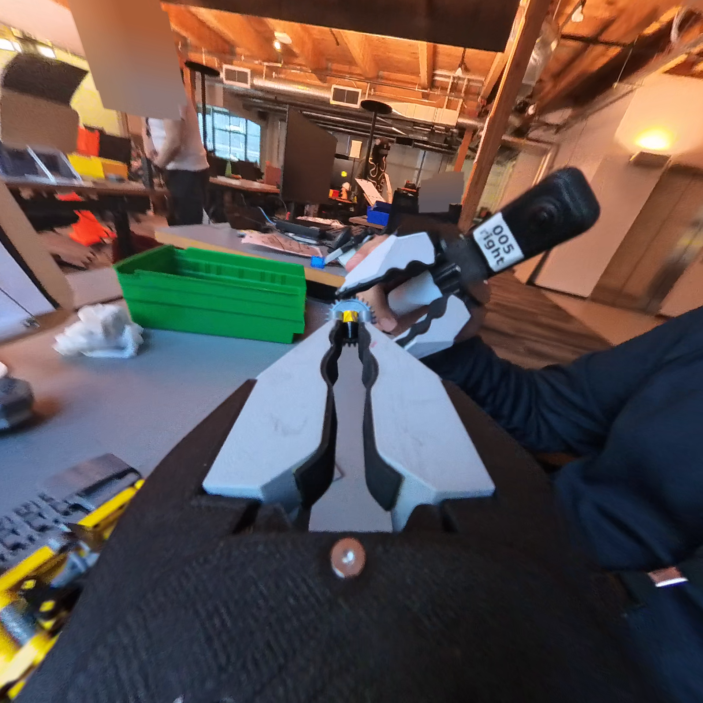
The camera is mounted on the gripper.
Order the grey toothed gear located at (352, 307) and the crumpled white wad located at (99, 331) by distance to the camera: which is closest?
The grey toothed gear
How far is pixel (473, 493) from the crumpled white wad located at (99, 331)?
0.510 m
how far apart the grey toothed gear located at (352, 307) and pixel (586, 283)
6.282 m
So how far away from us is pixel (52, 634) in this picture?
0.136 m
How much distance separates the camera from pixel (6, 248)?
0.331 m
I want to know how far pixel (473, 493) is from the camera.
0.064 m
how far between the green bin located at (213, 293) and the grey desk located at (159, 384)
0.167 m
